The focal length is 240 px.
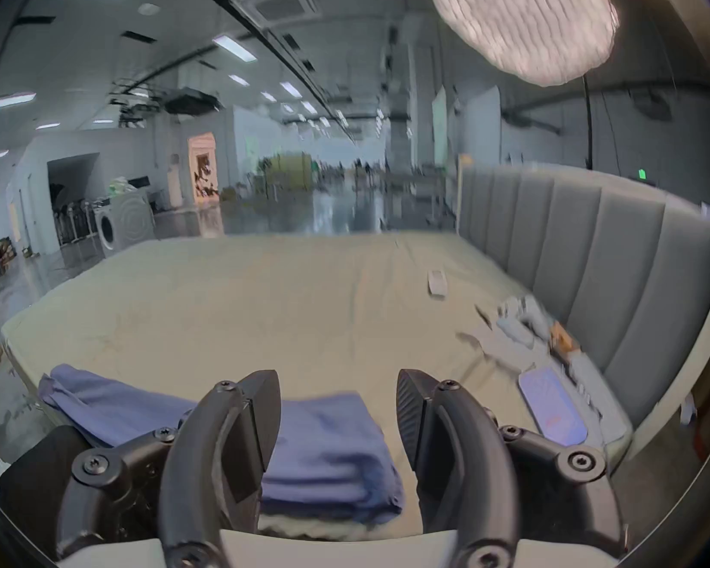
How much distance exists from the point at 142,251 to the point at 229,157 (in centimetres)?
693.6

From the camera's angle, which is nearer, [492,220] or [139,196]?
[492,220]

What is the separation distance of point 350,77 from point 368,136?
2.23m

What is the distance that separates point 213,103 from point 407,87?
606.8 centimetres

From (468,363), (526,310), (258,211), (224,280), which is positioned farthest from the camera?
(258,211)

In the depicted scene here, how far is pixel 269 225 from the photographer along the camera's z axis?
3598 millimetres

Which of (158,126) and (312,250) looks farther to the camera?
(158,126)

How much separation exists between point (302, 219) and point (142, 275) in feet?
10.96

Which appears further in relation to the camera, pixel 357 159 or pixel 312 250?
pixel 357 159

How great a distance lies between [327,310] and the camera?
0.57 m

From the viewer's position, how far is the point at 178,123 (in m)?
5.52

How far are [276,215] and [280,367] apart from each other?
171.63 inches

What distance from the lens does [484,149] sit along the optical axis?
95.79 inches

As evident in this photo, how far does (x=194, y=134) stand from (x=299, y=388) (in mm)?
8972

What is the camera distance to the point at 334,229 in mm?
3274

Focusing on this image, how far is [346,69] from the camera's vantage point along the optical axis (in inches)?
231.19

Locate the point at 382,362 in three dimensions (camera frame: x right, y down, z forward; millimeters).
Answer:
(49, 140, 422)

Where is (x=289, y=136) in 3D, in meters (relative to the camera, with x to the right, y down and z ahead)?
(-2.042, -4.696, 6.649)

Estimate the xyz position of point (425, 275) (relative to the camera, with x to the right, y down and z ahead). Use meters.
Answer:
(0.216, -0.024, 0.732)

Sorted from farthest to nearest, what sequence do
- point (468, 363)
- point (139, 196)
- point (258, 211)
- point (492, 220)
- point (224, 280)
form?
point (258, 211), point (139, 196), point (492, 220), point (224, 280), point (468, 363)

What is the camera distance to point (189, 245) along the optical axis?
1.06m

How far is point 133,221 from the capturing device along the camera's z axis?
2.00 meters

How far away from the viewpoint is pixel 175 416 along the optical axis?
0.27 meters
